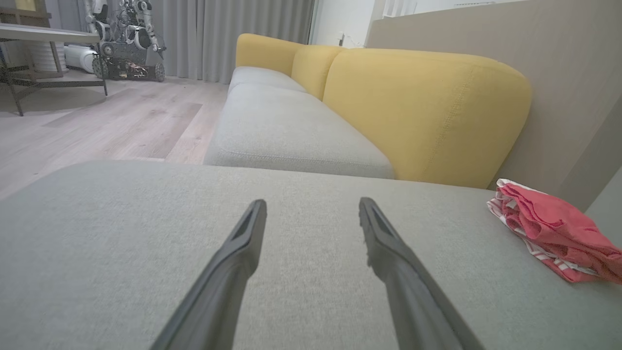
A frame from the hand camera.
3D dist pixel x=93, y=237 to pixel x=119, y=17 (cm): 349.6
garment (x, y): x=554, y=231
